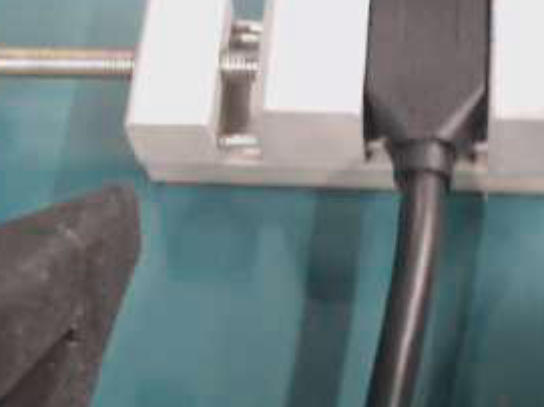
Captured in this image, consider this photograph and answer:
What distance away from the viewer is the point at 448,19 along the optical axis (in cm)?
15.3

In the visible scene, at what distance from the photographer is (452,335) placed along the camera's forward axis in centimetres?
16.7

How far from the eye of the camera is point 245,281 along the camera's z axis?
17.6 centimetres

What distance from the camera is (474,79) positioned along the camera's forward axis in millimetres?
149

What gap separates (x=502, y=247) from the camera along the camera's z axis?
0.17 m

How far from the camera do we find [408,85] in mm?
150

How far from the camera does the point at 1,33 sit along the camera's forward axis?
0.653ft
